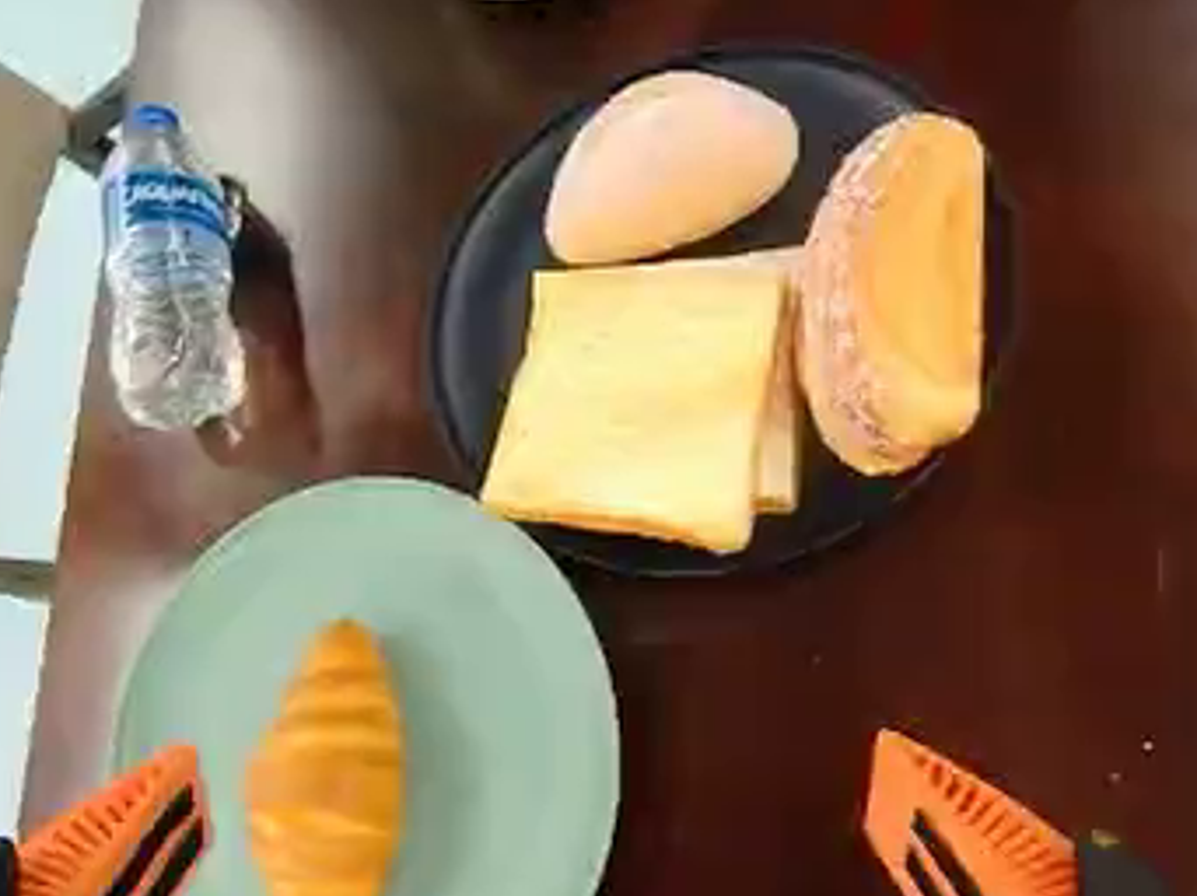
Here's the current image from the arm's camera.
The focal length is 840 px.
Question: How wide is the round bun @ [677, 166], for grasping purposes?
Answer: 70 millimetres.

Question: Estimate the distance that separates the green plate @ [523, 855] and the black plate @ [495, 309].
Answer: 253 millimetres.

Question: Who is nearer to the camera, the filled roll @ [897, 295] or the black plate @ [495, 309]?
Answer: The filled roll.

